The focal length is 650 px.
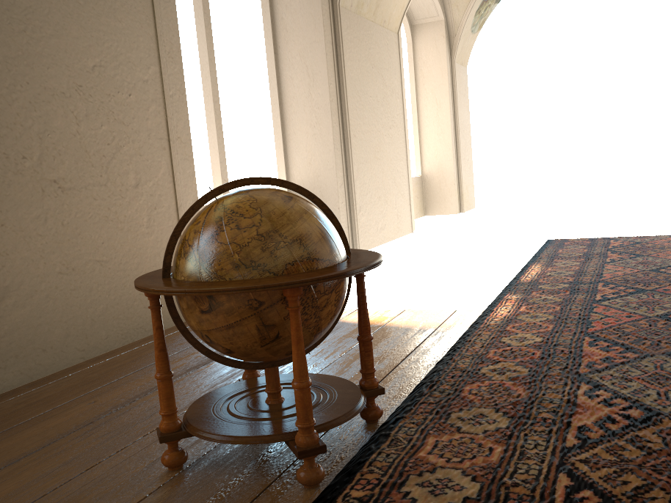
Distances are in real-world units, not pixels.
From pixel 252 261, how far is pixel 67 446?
177cm

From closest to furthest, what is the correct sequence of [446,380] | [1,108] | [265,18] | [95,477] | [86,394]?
[95,477] → [446,380] → [86,394] → [1,108] → [265,18]

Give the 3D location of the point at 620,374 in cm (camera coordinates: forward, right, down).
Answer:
(404, 178, 77)

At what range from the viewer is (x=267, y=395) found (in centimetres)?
349

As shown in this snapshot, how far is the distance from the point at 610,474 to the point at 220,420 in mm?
1842

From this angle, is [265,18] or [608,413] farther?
[265,18]

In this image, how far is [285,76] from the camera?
10919 millimetres

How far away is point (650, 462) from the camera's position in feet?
9.46

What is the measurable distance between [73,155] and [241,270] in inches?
131

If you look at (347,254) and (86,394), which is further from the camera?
(86,394)

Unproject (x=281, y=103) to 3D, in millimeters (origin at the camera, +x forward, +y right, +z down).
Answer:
(11020, -910, -2497)

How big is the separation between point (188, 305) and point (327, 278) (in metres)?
0.72

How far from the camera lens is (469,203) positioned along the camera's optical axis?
752 inches

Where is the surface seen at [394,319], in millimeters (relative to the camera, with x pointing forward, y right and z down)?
(6183, 563, 646)

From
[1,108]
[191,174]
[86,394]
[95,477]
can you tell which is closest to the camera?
[95,477]

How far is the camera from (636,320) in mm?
5283

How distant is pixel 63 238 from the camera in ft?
18.0

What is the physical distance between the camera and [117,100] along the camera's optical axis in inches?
241

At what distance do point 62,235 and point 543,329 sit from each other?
4.06 m

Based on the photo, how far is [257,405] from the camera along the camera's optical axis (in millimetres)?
3462

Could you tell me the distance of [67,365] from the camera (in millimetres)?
5482

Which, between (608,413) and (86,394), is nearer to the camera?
(608,413)

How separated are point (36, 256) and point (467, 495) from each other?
157 inches
